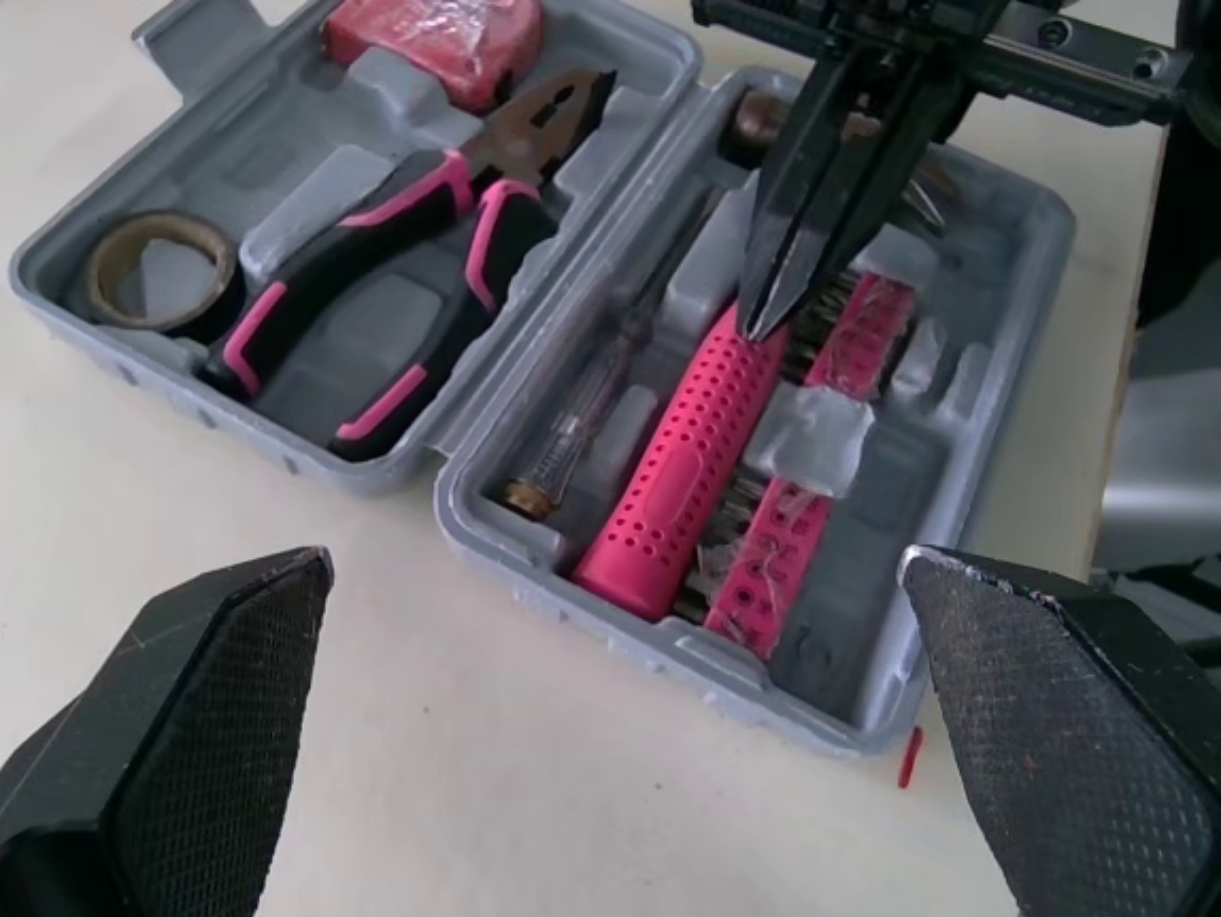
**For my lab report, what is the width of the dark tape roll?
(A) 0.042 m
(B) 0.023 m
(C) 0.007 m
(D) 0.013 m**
A

